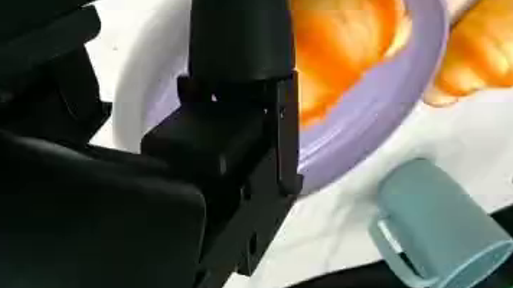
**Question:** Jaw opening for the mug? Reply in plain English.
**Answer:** A grasp on the mug requires a jaw opening of about 0.113 m.

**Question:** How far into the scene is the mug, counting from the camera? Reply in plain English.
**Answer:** The mug is at a depth of 0.441 m.

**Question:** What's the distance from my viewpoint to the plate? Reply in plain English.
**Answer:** From where the picture was taken, the plate is about 0.372 m away.

